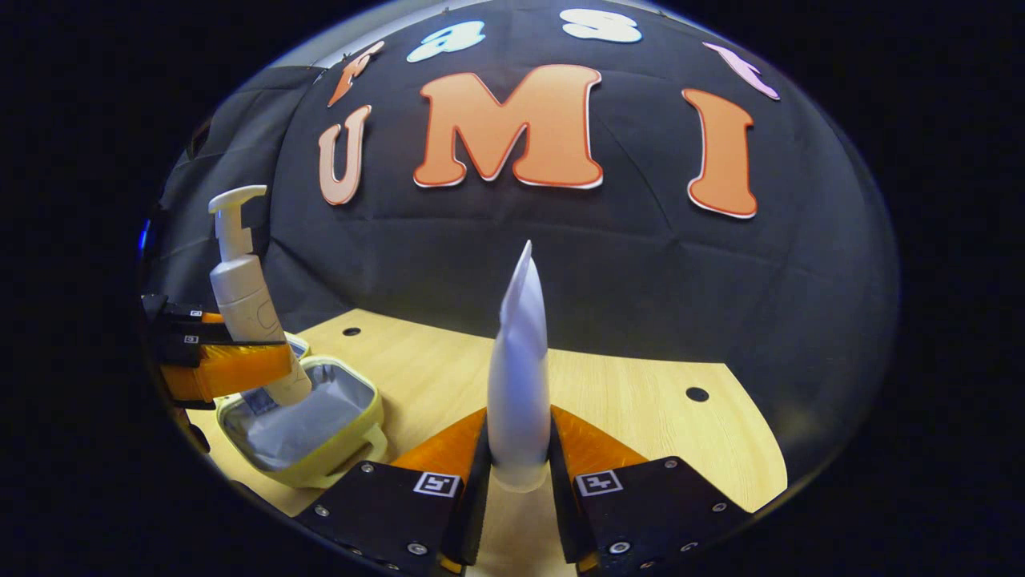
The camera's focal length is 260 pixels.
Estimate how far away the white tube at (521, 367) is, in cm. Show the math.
Real size ≈ 2.3 cm
Edges: (489, 367), (547, 367)
Size in the image = 547 - 489 = 58 px
Depth = focal length * real size / size in the image = 260 * 2.3 / 58 = 10.3 cm
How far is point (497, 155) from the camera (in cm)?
38.7
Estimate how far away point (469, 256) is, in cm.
50.5
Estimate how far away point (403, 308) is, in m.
0.634
